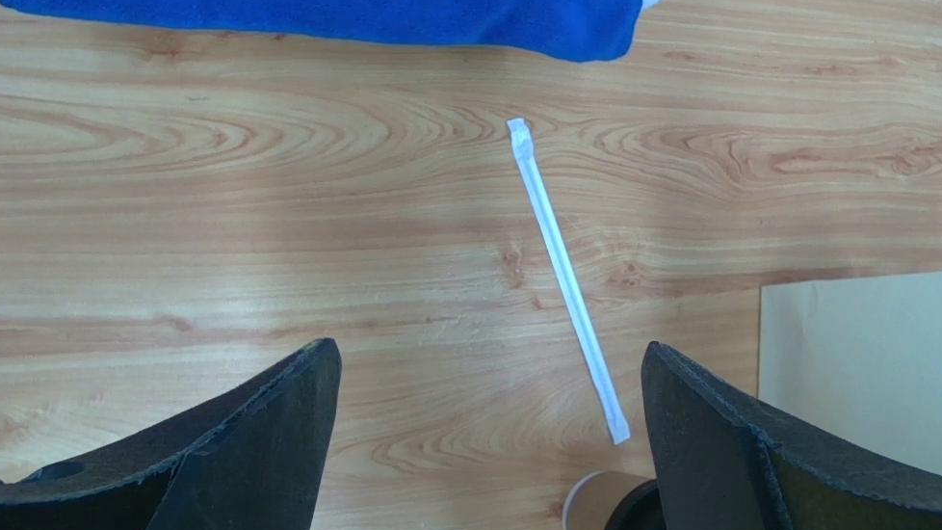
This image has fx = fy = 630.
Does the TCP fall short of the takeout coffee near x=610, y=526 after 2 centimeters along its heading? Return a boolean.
True
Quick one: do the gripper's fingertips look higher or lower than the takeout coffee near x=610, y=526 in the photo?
Higher
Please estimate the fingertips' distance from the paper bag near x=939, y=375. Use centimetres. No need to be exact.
32
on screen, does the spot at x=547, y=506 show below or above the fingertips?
Below
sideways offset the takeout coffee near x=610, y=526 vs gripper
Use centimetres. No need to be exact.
right by 7
